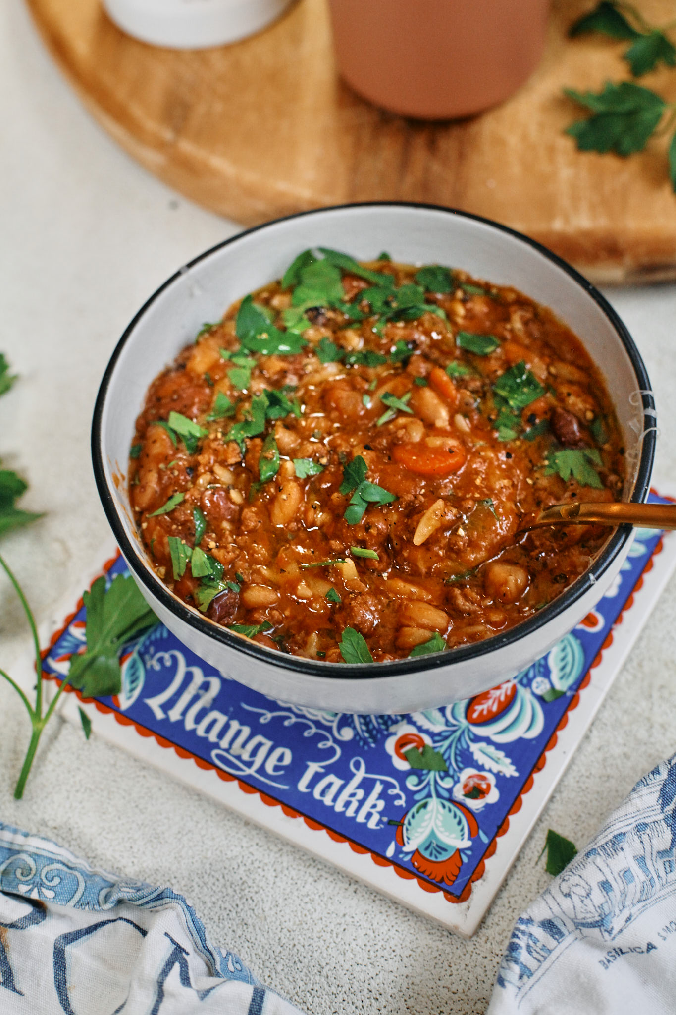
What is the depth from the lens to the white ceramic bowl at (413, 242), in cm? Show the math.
Edge pixels: (91, 457), (654, 457)
Actual span across the view ≈ 16.2 cm
Span in pixels = 654 - 91 = 563 px
Focal length ≈ 1890 px
Depth = focal length * actual span / span in pixels = 1890 * 16.2 / 563 = 54.4 cm
